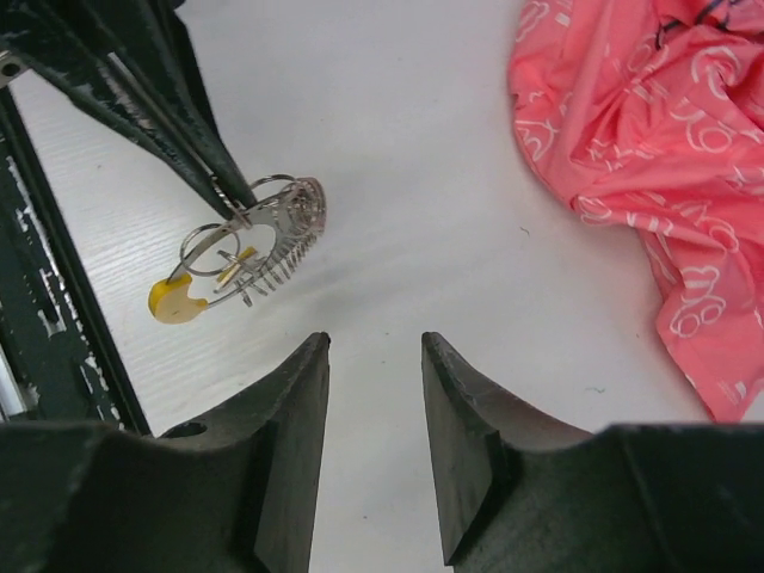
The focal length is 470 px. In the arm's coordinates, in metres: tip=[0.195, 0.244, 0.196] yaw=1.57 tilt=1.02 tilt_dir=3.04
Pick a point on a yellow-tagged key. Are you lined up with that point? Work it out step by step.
Yellow-tagged key: pixel (171, 305)
Going straight down, the gripper lands at: (333, 344)
Offset right in the picture ≈ -0.076 m
Offset up in the picture ≈ 0.015 m
Picture right, in the arm's axes = (cos(yaw), sin(yaw)) = (cos(1.57), sin(1.57)) = (0.001, 1.000)
Picture up, in the arm's axes = (-sin(yaw), cos(yaw)) = (-1.000, 0.001)
Move = offset right × picture right + offset up × picture up = -0.076 × (0.001, 1.000) + 0.015 × (-1.000, 0.001) = (-0.015, -0.076) m
Goal = tip + move = (0.195, 0.244) + (-0.015, -0.076) = (0.180, 0.168) m
Distance to move = √((-0.015)² + (-0.076)²) = 0.077 m
Lined up (within 0.02 m)? 0.077 ≥ 0.02, so no
